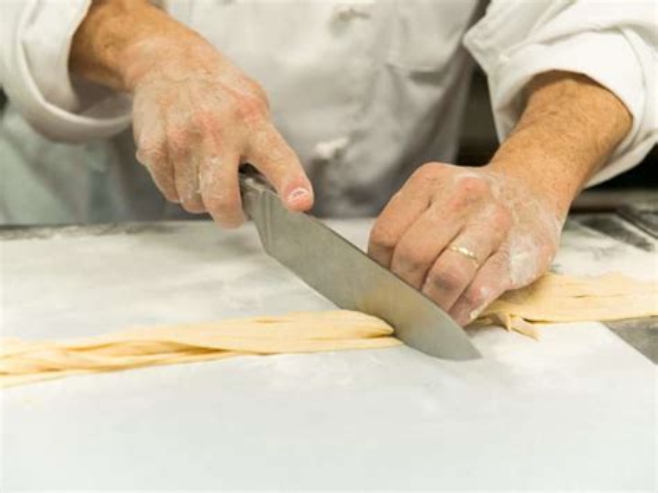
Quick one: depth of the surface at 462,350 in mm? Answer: 914
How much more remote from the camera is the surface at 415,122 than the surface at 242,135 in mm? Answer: 268
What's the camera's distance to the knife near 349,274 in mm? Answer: 963
